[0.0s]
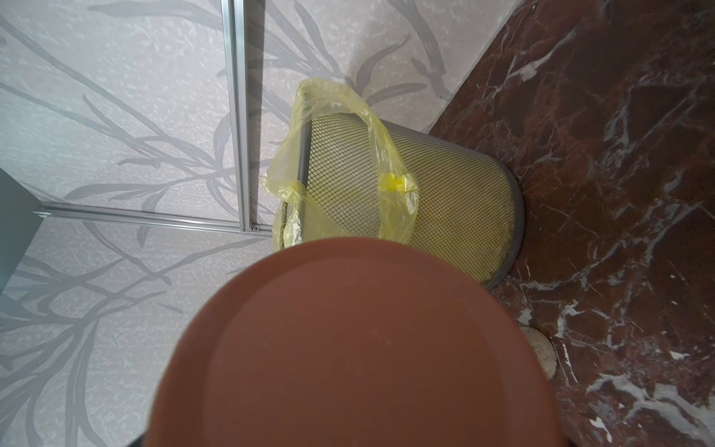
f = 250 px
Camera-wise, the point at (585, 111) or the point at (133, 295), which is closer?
point at (585, 111)
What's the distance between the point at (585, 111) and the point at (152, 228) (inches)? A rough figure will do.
41
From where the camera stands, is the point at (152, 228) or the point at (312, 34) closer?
point at (312, 34)
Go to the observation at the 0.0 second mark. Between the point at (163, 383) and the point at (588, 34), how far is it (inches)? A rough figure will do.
17
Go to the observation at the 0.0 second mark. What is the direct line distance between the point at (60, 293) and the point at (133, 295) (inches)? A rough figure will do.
6
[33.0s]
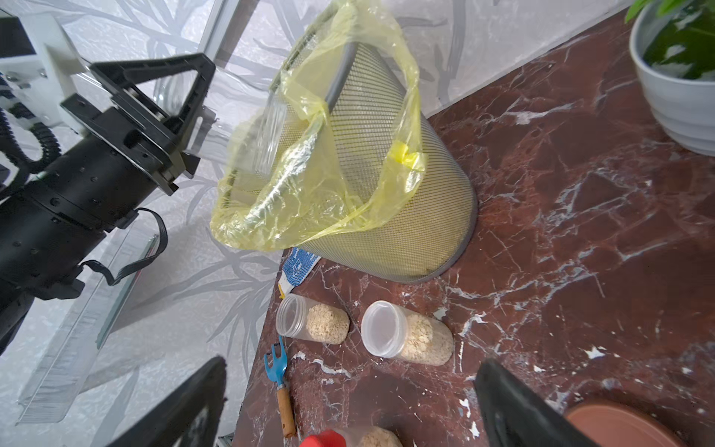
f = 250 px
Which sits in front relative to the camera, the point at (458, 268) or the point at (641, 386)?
point at (641, 386)
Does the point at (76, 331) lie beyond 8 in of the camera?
yes
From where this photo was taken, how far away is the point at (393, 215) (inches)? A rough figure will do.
9
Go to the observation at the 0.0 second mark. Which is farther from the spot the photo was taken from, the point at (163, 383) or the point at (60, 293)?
point at (60, 293)
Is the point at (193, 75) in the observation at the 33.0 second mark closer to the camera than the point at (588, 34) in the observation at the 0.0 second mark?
yes
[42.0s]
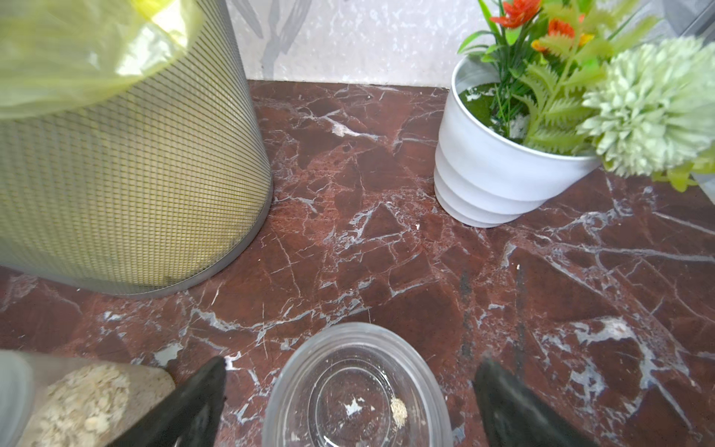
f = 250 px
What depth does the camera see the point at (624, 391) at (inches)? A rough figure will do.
8
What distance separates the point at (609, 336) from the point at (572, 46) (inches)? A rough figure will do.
9
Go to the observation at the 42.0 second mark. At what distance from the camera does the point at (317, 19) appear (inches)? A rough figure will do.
14
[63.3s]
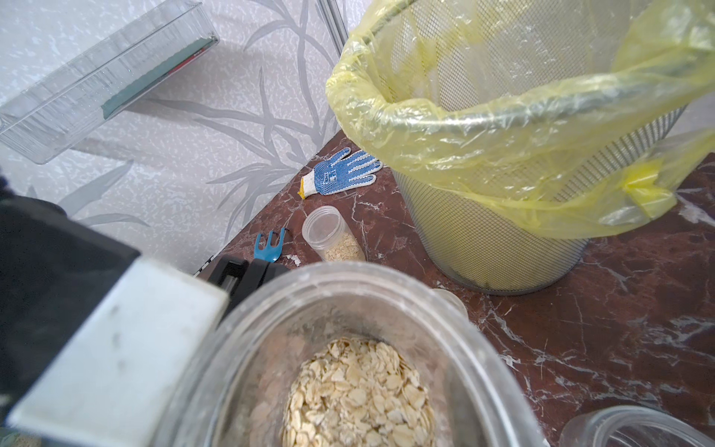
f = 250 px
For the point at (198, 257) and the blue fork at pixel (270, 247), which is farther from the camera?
point at (198, 257)
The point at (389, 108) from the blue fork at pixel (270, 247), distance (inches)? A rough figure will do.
18
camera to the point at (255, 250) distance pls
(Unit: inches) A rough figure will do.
22
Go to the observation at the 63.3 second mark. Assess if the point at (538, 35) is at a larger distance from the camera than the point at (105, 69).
no
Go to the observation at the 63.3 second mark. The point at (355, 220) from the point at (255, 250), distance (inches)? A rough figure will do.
9
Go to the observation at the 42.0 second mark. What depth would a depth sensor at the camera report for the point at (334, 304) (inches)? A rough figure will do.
9
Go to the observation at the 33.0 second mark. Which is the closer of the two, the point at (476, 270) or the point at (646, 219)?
point at (646, 219)
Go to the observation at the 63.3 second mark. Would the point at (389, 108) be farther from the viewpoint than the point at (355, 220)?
no
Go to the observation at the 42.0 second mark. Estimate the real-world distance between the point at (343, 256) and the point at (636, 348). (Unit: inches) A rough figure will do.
10
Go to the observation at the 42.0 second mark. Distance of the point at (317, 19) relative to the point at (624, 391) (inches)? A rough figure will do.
20
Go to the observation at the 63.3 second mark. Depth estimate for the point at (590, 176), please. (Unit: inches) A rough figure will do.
6
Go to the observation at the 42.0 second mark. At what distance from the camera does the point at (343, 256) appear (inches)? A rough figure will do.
10
